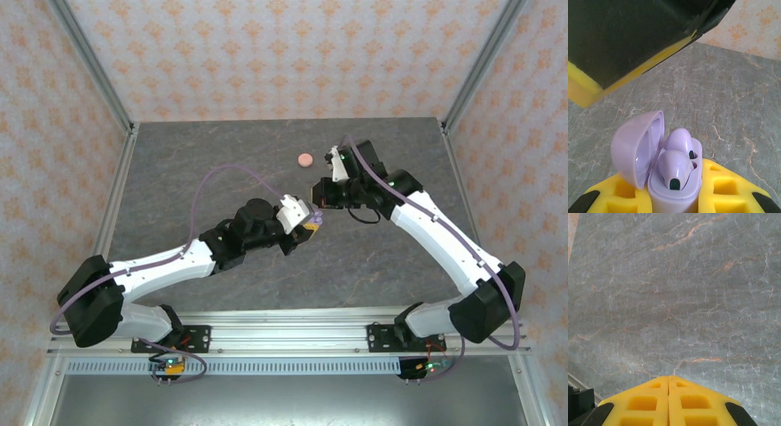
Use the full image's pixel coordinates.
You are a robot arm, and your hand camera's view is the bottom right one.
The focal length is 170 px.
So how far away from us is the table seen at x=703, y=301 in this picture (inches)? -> 13.1
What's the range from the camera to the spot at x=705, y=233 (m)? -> 0.343
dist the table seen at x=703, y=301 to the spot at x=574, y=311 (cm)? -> 42.7
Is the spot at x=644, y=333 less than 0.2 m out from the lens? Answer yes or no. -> No
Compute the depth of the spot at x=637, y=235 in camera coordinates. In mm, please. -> 432
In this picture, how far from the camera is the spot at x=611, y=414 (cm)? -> 5.6
